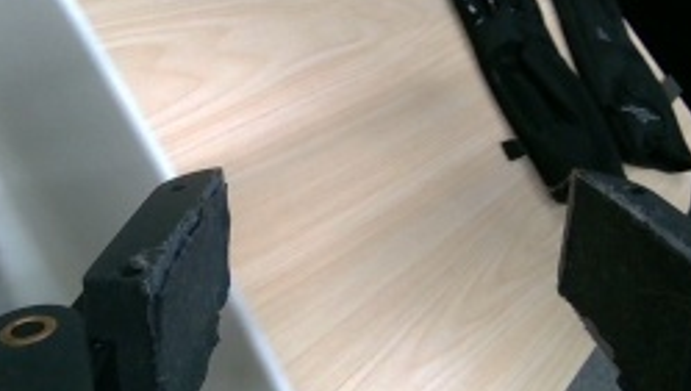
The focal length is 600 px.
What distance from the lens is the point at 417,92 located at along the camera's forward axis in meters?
0.363

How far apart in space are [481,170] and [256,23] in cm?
15.9

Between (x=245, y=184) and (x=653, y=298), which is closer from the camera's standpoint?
(x=653, y=298)

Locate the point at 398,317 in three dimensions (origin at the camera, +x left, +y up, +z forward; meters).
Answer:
(-0.025, -0.058, 0.290)

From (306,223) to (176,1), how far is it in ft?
0.419

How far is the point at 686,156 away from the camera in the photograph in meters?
0.480

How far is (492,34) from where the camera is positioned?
1.349 ft

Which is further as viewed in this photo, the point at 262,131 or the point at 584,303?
the point at 262,131

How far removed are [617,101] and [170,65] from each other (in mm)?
350

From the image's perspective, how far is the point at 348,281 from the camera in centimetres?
28.3

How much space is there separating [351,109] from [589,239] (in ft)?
0.789

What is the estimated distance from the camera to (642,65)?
51.4cm

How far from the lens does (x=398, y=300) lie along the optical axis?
294mm

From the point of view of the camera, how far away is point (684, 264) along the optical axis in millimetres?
74

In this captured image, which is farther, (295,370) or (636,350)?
(295,370)

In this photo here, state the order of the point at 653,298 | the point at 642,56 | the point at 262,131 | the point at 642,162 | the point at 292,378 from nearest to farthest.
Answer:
the point at 653,298 < the point at 292,378 < the point at 262,131 < the point at 642,162 < the point at 642,56

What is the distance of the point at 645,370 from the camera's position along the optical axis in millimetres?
82

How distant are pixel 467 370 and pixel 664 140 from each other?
0.291m

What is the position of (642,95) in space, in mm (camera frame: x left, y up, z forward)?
(-243, 82, 488)

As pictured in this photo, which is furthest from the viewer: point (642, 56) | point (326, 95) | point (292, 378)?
point (642, 56)

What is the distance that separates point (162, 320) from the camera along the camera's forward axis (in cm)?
6.1

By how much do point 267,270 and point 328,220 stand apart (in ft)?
0.140

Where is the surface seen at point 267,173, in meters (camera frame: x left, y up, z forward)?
(0.036, 0.011, 0.283)
